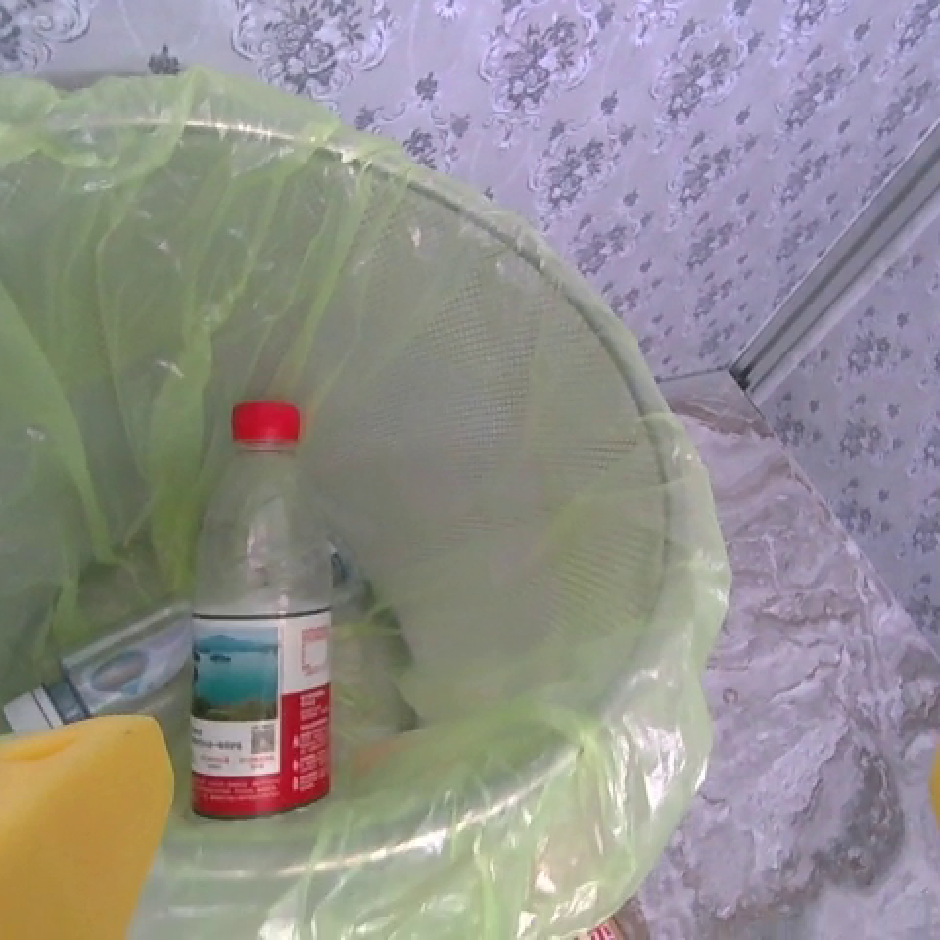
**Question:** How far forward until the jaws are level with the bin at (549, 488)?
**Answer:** 24.2 centimetres

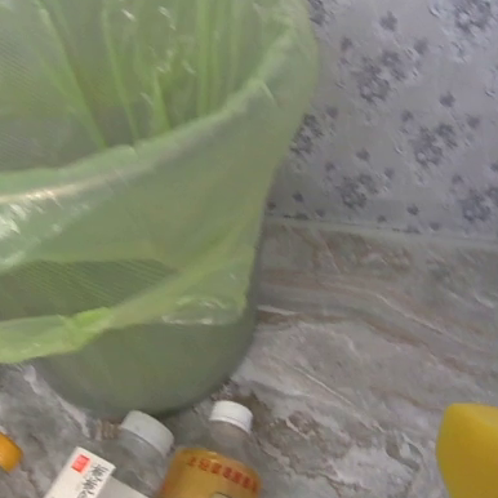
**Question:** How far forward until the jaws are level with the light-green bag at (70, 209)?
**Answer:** 9.7 centimetres

